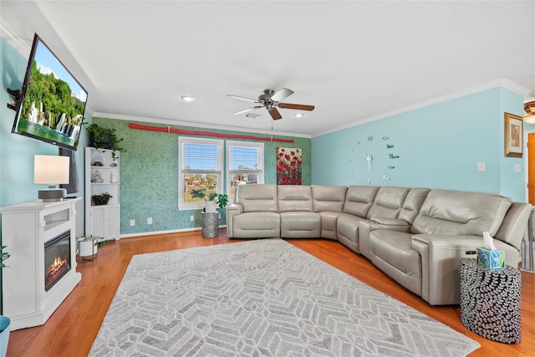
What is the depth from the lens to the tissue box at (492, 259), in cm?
166.2
